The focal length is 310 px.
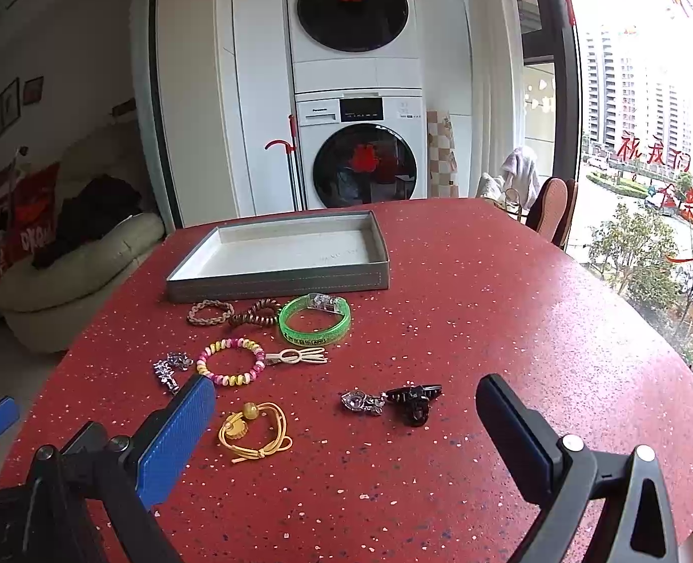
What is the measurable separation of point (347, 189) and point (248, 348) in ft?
4.160

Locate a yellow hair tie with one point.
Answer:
[254, 431]

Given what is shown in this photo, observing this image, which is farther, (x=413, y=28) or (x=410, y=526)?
(x=413, y=28)

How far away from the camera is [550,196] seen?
78.0 cm

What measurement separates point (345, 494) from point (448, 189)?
1.582m

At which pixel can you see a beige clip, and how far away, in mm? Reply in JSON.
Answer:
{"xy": [297, 358], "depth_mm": 274}

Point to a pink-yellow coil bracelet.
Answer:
(231,363)

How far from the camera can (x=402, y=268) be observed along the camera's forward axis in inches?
16.49

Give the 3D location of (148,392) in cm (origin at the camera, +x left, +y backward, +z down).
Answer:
(19.1, -24.1, 10.6)

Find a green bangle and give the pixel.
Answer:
(315, 320)

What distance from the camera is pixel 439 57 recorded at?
4.151 ft

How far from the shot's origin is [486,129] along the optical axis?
1.155 metres

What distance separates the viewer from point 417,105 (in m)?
1.264

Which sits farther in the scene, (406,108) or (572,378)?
(406,108)

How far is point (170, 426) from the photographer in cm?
7.2

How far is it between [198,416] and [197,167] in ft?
3.994

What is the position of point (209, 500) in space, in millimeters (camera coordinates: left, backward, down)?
(92, -154, 146)

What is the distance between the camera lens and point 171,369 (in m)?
0.261

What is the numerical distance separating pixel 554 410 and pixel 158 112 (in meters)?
1.417

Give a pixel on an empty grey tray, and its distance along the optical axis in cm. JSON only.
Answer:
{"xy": [282, 285], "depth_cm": 36.6}

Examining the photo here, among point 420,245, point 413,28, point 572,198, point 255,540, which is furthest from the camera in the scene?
point 413,28

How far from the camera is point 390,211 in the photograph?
64.4 centimetres

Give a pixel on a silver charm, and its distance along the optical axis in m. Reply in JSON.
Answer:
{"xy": [362, 403], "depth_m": 0.222}
